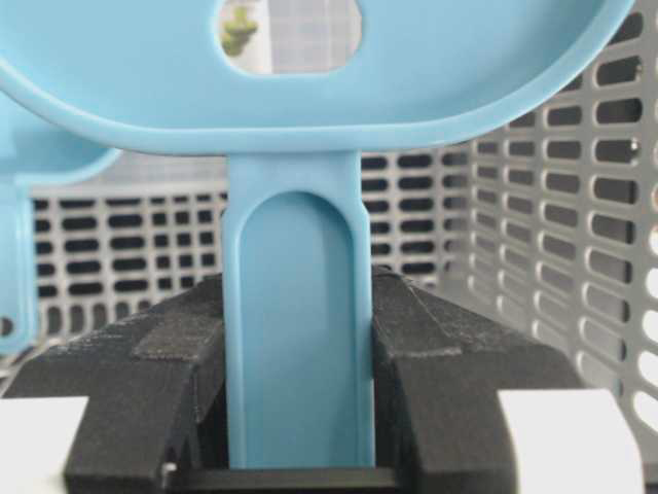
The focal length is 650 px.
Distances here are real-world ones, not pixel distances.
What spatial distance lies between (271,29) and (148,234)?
0.504 feet

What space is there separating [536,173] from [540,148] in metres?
0.01

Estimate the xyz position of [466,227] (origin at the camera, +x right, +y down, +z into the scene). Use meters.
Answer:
(0.096, -0.010, 0.422)

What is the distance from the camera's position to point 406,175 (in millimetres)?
427

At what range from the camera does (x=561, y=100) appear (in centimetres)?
31.3

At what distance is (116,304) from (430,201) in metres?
0.21

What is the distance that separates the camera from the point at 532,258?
0.34 meters

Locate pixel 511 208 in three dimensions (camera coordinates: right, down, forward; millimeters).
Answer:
(112, -20, 376)

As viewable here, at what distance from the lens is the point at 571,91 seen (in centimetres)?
30.7

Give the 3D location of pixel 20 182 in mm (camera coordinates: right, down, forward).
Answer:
(-146, -30, 321)

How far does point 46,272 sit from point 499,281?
279mm

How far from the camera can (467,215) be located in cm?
42.2

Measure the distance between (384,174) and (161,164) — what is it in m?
0.15

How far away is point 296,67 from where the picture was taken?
349 mm

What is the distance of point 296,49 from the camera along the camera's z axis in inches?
13.74

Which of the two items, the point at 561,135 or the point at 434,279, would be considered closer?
the point at 561,135

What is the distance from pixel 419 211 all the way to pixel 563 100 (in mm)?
142

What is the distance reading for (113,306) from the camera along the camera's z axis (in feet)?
1.36

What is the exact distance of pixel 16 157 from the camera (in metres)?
0.33

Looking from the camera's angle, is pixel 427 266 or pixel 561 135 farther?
pixel 427 266
